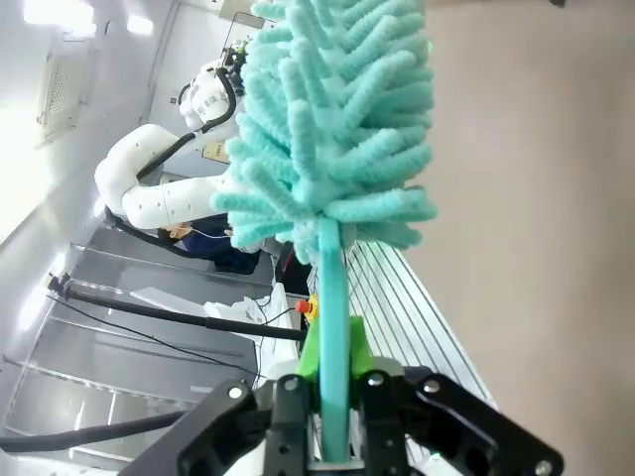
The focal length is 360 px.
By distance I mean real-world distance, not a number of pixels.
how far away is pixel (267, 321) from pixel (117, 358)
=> 2.171 m
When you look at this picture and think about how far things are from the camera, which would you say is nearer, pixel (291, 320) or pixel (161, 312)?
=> Pixel (161, 312)
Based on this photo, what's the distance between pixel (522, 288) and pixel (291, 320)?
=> 0.858 m
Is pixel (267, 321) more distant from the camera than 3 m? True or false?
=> False
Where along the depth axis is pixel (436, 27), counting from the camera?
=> 0.511 m
